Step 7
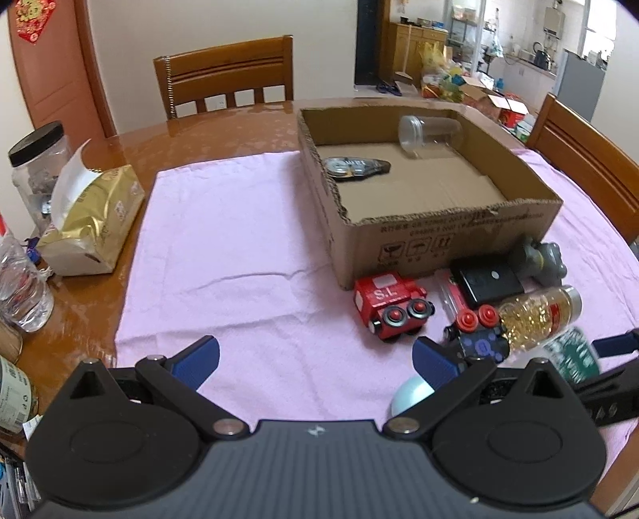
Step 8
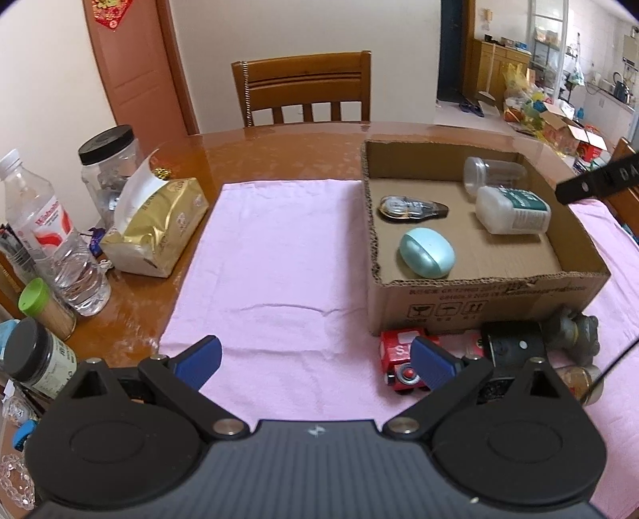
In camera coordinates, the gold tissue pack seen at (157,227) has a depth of 30.2 centimeters.
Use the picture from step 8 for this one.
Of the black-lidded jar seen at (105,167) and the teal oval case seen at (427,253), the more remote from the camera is the black-lidded jar.
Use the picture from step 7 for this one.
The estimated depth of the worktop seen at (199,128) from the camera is 48.3 centimeters.
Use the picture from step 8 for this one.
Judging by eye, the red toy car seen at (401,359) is 21.3 centimeters from the camera.
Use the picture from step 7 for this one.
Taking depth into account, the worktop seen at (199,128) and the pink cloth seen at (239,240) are 33.7 centimeters apart.
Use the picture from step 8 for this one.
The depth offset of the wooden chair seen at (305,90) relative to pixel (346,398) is 49.2 centimeters.
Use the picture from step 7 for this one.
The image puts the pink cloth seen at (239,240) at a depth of 28.8 centimeters.
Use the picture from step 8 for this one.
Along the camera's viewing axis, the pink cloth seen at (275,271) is 31.4 centimeters out.
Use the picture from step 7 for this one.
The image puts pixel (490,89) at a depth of 261.5 centimeters.
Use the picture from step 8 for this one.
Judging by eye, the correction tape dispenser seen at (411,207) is 33.1 centimeters from the camera.
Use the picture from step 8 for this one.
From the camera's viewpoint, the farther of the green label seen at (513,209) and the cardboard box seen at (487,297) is the green label.
